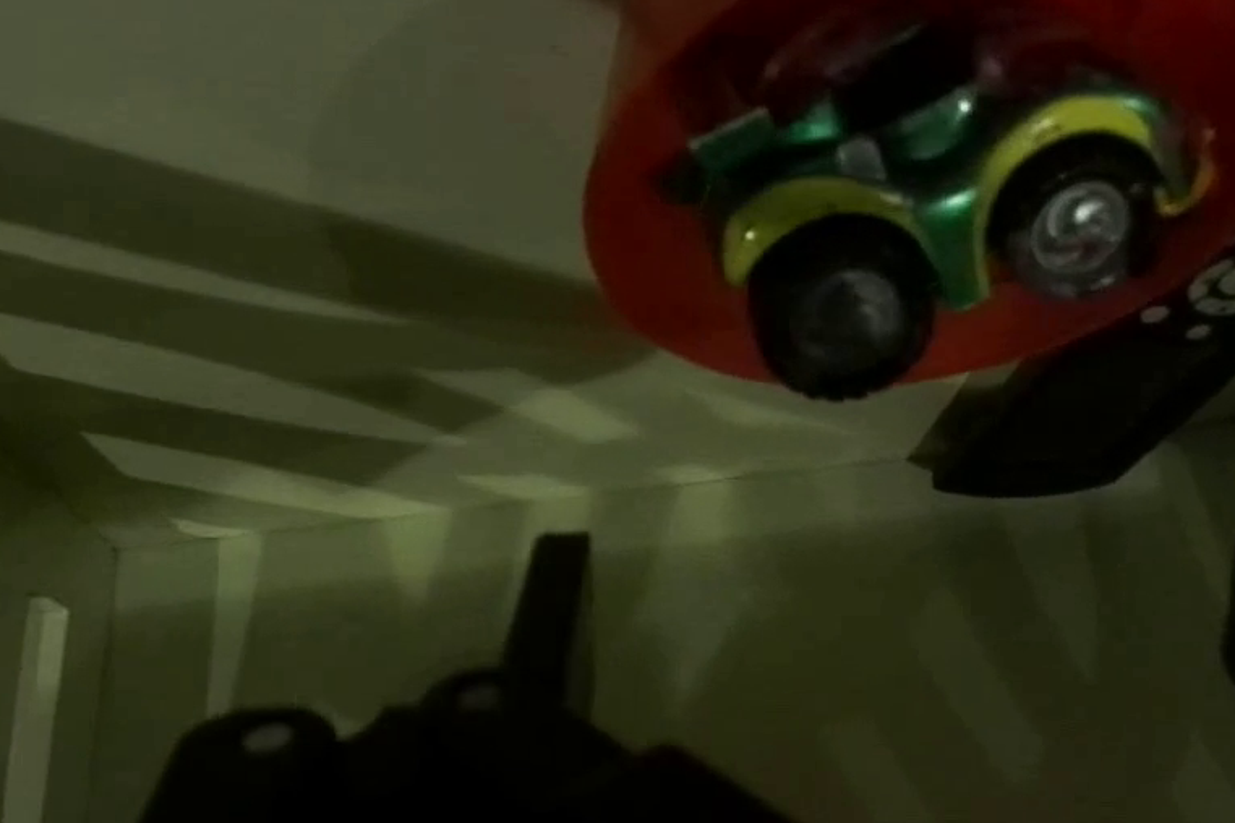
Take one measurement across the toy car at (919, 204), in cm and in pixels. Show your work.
Physical span ≈ 6.6 cm
Edge pixels: (747, 297), (1135, 88)
Span in pixels = √((1135 − 747)² + (297 − 88)²) = 441 px
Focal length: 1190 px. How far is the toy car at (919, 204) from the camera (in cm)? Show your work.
Depth = focal length × physical span ÷ span in pixels = 1190 × 6.6 ÷ 441 = 17.8 cm
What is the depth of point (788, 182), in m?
0.18
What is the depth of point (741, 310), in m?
0.21
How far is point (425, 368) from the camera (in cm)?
30.2
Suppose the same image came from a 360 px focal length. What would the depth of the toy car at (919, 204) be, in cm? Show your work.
Depth = focal length × physical span ÷ span in pixels = 360 × 6.6 ÷ 441 = 5.4 cm
